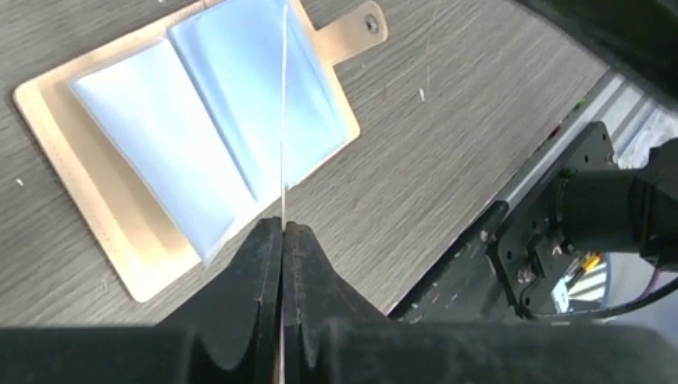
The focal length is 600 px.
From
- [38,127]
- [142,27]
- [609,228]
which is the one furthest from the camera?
[609,228]

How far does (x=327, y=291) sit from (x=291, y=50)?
0.754 ft

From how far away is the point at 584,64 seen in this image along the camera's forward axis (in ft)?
1.790

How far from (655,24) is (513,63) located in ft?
0.973

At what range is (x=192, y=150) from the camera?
268 mm

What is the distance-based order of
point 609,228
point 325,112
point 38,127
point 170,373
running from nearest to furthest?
point 170,373 → point 38,127 → point 325,112 → point 609,228

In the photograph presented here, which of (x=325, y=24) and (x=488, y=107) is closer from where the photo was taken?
(x=325, y=24)

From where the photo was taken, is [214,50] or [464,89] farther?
[464,89]

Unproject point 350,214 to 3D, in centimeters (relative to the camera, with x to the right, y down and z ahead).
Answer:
(0.6, 1.3, 34.5)

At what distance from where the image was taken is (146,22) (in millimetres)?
263

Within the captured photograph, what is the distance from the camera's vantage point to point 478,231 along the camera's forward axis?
425mm

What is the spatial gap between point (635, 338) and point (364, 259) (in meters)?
0.316

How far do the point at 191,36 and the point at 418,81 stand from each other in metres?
0.170

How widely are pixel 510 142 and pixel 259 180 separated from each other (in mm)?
236

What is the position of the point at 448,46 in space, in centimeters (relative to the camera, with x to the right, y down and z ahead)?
(7.4, -10.0, 41.3)

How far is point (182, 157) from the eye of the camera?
26.5 centimetres

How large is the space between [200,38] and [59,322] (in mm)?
138

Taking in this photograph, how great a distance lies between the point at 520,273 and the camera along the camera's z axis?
1.437 ft

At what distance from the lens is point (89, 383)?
3.2 centimetres

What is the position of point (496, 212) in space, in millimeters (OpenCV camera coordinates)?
(111, 14, 439)

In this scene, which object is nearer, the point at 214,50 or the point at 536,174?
the point at 214,50

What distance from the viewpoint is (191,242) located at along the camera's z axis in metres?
0.260

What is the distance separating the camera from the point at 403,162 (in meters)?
0.377
